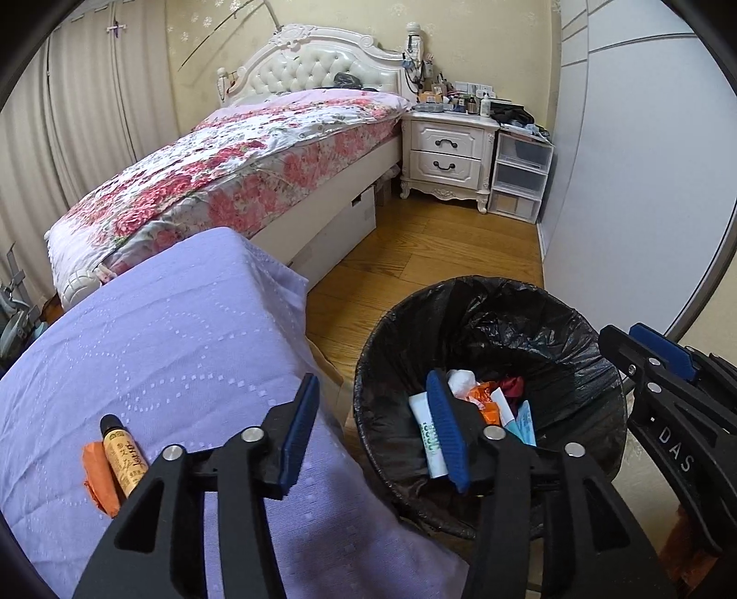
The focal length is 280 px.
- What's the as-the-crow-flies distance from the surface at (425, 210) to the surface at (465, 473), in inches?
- 65.1 in
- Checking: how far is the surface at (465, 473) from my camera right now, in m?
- 0.064 m
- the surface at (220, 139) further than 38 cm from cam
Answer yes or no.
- Yes
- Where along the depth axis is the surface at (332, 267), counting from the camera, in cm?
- 122.0 cm
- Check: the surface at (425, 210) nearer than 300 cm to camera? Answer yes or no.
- Yes
